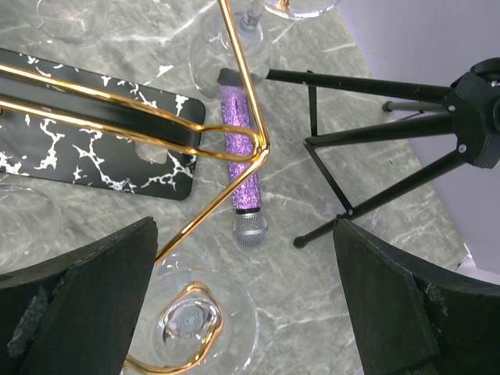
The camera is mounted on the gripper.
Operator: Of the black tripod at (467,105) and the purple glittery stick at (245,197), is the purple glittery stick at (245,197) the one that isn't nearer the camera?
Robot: Yes.
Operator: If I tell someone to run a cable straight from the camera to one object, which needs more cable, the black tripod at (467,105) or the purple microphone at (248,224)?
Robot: The purple microphone.
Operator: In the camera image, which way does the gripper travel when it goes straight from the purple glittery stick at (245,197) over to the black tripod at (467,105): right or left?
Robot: Right.
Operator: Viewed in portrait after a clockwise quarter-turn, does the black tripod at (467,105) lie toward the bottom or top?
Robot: Bottom.
